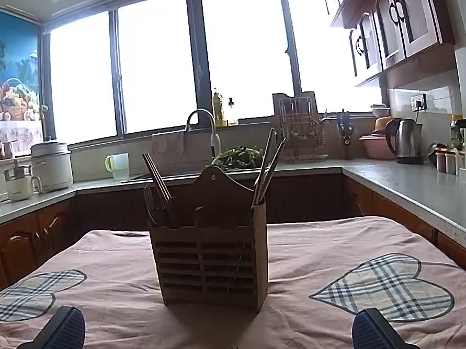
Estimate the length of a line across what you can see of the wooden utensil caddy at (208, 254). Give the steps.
Physical size ≈ 18.9 cm
Opposite edges: (208, 167), (208, 304)
Apparent size = 304 - 167 = 137 px
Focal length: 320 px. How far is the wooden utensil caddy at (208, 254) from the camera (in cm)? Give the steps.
Distance = focal length * physical size / apparent size = 320 * 18.9 / 137 = 44.1 cm
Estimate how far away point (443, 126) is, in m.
1.216
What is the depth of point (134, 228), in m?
1.675
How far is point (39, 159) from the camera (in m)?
1.699
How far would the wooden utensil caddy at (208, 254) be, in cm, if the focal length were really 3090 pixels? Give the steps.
Distance = focal length * physical size / apparent size = 3090 * 18.9 / 137 = 426.3 cm
